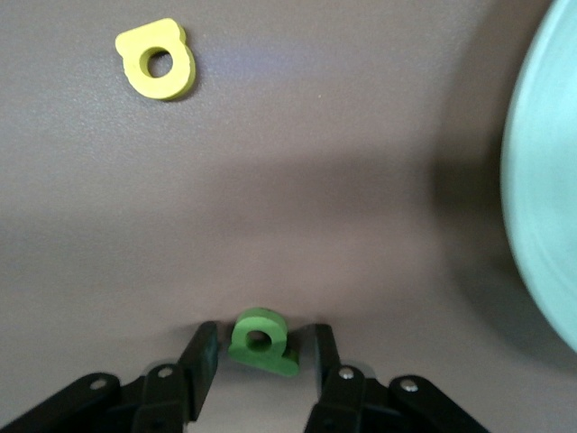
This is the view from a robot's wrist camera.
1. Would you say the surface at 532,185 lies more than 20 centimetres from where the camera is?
No.
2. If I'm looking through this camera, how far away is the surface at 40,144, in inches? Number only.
5.5
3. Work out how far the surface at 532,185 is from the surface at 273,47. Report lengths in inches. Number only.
4.2
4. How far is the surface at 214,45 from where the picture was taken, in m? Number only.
0.130
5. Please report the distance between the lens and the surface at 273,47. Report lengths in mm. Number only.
130
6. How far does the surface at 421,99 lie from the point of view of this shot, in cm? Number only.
13.2
